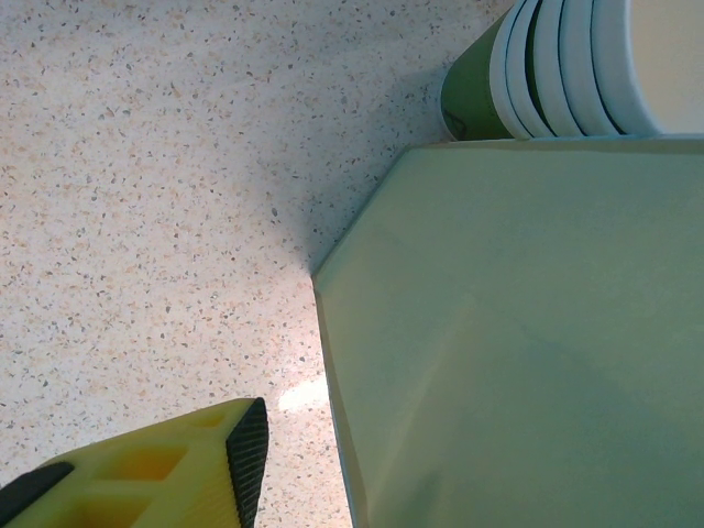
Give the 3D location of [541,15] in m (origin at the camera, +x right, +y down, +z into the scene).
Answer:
(0.070, -0.091, 0.156)

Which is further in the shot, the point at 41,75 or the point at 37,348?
the point at 37,348

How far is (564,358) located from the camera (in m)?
0.078

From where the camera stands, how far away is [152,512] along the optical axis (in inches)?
2.10

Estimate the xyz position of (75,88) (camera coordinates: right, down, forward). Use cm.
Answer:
(-16.2, -10.3, 24.9)

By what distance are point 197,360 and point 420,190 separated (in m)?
0.192

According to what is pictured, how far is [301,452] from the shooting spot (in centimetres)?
31.8

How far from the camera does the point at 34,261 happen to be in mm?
262

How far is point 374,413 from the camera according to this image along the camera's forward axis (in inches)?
4.60

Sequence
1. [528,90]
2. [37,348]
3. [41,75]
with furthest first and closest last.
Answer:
[37,348] → [41,75] → [528,90]

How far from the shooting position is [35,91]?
0.806ft

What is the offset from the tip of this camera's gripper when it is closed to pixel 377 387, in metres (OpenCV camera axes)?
(0.006, 0.002, 0.031)

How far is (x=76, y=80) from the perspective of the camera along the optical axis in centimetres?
24.8

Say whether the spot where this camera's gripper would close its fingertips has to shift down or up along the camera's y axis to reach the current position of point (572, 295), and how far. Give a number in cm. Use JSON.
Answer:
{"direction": "up", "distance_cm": 2.8}

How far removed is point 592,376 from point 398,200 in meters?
0.163

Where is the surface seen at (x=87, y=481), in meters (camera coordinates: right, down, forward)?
(-0.036, 0.030, 0.058)

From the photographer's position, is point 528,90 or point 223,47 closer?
point 528,90

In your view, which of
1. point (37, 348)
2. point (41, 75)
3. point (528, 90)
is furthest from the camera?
point (37, 348)

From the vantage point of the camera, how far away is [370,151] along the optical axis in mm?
286

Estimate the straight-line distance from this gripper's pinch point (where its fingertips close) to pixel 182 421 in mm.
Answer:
36

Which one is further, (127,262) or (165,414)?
(165,414)

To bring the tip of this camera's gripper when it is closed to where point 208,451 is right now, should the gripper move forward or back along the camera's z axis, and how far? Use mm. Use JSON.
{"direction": "back", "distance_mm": 27}

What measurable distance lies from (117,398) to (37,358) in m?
0.055

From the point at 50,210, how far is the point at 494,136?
262 mm

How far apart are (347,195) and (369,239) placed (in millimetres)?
72

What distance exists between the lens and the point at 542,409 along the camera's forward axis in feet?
0.241

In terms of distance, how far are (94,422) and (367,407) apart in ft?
0.829
